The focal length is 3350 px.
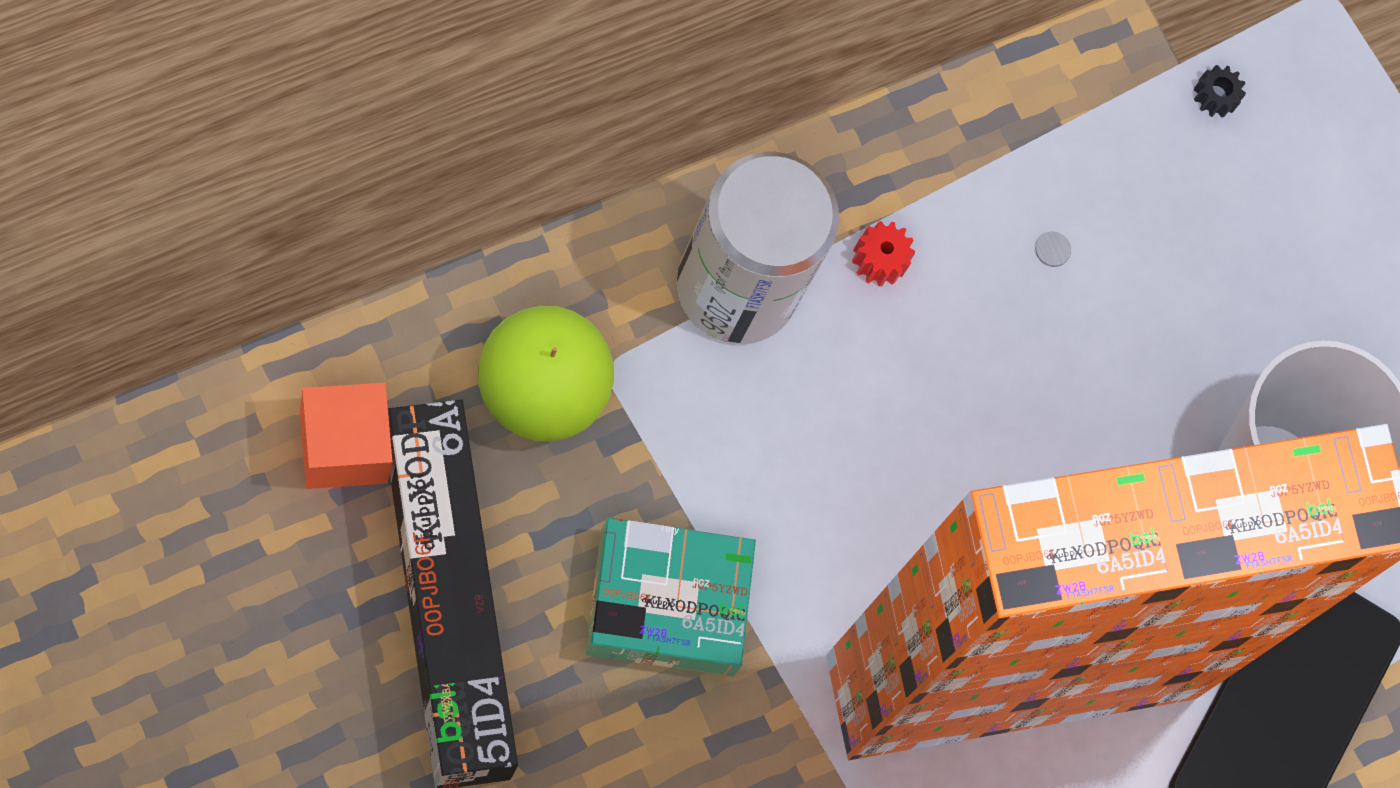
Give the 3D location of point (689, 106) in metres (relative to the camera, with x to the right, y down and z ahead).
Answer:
(-0.008, -0.226, 2.629)

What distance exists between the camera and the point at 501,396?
5.561 feet

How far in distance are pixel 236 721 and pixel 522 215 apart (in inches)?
37.75

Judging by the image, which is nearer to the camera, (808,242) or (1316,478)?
(1316,478)

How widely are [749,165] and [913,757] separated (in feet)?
1.04

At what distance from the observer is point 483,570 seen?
5.492 feet

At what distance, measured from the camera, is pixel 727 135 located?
8.619 feet

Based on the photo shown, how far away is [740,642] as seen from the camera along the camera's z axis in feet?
5.57

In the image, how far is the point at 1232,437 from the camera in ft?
5.69

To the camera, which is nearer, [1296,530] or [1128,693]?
[1296,530]

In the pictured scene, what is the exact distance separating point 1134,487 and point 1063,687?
22.2 centimetres

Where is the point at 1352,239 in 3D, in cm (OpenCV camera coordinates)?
(35.9, -8.5, 184.4)

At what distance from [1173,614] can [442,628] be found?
1.259 feet

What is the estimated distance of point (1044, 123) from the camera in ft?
6.03

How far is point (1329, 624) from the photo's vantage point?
1769mm

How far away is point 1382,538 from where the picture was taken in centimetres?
143.6

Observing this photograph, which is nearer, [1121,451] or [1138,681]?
[1138,681]
